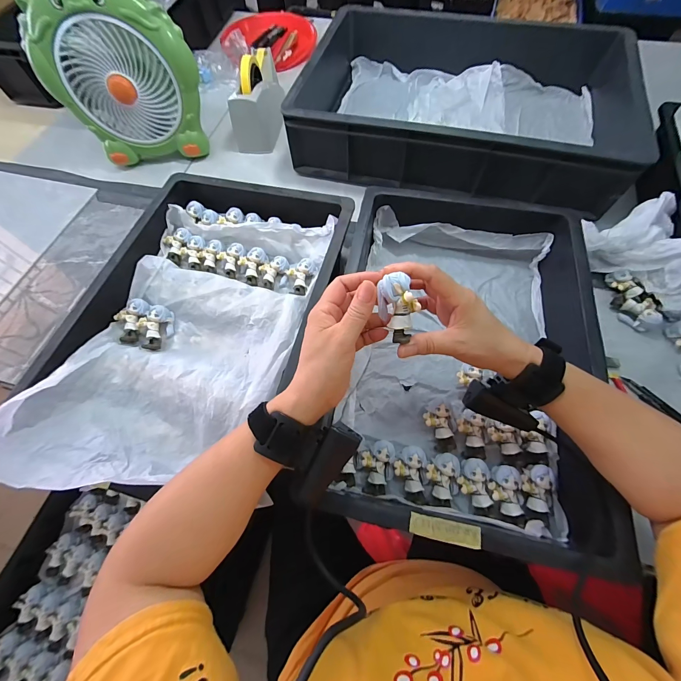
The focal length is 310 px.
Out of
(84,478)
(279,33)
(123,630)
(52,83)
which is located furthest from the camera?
(279,33)

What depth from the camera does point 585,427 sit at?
0.280 metres

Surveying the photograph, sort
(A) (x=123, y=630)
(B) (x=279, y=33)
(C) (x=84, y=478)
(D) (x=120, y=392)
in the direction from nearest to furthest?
(A) (x=123, y=630) → (C) (x=84, y=478) → (D) (x=120, y=392) → (B) (x=279, y=33)

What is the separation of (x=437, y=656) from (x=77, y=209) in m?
0.926

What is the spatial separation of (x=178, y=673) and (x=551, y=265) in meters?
0.596

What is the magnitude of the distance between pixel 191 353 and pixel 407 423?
1.002 ft

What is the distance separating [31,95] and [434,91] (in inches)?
43.32

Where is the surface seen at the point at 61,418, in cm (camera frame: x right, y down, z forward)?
(-33.7, 9.4, 37.0)

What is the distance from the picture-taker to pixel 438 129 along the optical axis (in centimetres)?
49.5

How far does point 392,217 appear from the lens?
50.4 cm

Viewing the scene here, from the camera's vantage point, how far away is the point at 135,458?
1.110 ft

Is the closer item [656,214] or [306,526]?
[306,526]

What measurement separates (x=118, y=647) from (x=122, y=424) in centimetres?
23.6

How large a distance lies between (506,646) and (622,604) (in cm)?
10.6

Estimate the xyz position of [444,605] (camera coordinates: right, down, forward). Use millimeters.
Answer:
(98, 250, 288)

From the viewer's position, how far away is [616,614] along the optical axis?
24.8cm

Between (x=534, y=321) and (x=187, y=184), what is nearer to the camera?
(x=534, y=321)

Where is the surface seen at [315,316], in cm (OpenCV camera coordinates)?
(-2.3, -2.2, 27.3)

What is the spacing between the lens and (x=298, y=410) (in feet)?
0.828

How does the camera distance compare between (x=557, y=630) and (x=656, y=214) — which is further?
(x=656, y=214)

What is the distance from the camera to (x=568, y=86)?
67.4cm

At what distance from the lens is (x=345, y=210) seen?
0.456 m

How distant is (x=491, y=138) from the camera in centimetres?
47.8
